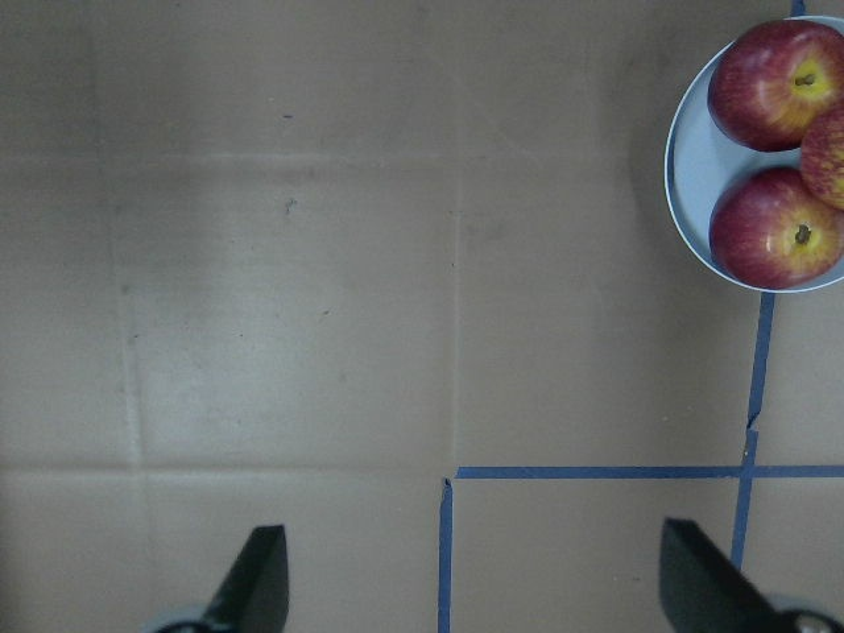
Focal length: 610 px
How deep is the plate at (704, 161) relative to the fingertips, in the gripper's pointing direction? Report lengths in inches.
Around 11.3 inches to go.

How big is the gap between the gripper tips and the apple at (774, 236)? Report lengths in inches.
The fingertips are 12.5 inches from the apple at (774, 236).

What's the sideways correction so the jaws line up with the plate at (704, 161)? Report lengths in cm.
18.2 centimeters right, roughly.

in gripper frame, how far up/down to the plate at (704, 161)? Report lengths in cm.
The TCP, moving up or down in the gripper's own frame to center on the plate at (704, 161), needs to go 13.9 centimeters up.

